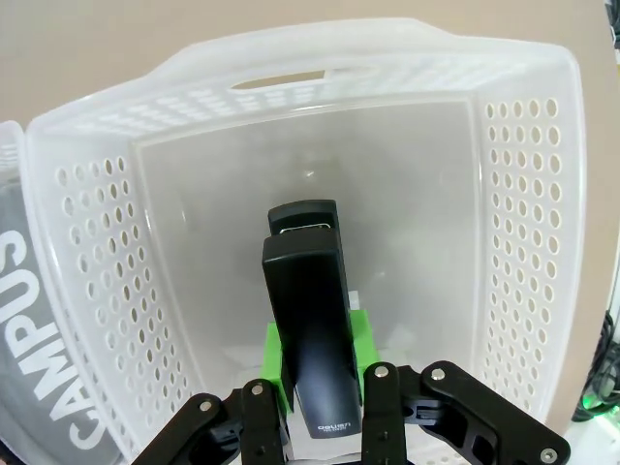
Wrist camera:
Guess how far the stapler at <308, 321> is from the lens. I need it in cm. Approx. 12.2cm
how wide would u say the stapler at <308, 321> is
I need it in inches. Approx. 1.0in
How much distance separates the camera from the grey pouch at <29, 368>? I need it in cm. Approx. 14.8cm
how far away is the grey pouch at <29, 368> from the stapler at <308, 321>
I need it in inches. Approx. 6.8in
